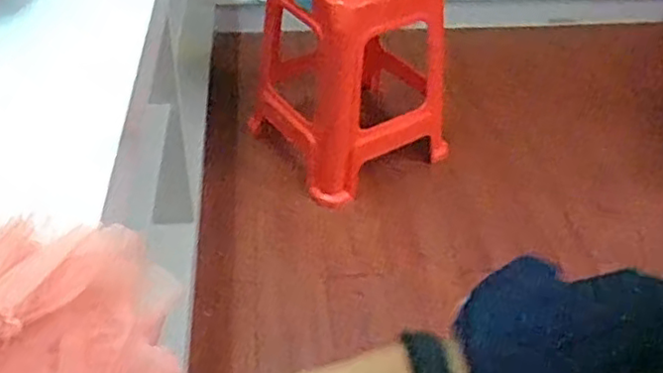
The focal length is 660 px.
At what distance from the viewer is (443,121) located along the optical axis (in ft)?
5.687

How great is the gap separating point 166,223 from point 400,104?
33.85 inches

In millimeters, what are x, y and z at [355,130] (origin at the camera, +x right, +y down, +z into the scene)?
(56, -133, 1560)

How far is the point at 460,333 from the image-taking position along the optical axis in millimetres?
437

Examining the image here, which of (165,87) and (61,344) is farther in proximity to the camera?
(165,87)

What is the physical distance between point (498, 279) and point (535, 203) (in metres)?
1.636

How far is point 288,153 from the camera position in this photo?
1.676m

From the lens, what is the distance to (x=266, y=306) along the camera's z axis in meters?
1.431

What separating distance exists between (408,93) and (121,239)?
1434mm

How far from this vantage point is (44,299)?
39.1 cm

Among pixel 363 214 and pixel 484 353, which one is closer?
pixel 484 353

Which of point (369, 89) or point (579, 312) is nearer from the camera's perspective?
point (579, 312)

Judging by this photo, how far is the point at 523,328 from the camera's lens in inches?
16.49

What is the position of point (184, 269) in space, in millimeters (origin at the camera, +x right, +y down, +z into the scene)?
(-300, 168, 1353)

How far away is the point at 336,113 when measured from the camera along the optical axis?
1.546 metres

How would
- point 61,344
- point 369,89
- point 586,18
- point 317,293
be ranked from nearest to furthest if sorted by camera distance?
point 61,344 → point 317,293 → point 369,89 → point 586,18

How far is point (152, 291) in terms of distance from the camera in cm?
49.9

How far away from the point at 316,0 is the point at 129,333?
1068 mm

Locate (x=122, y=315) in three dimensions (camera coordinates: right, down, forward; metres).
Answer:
(-0.144, 0.089, 0.457)

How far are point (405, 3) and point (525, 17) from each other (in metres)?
1.048

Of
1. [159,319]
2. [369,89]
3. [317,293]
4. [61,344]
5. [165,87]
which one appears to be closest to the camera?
[61,344]

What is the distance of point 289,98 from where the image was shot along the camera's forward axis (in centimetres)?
167.3

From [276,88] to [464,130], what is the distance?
52.4 cm
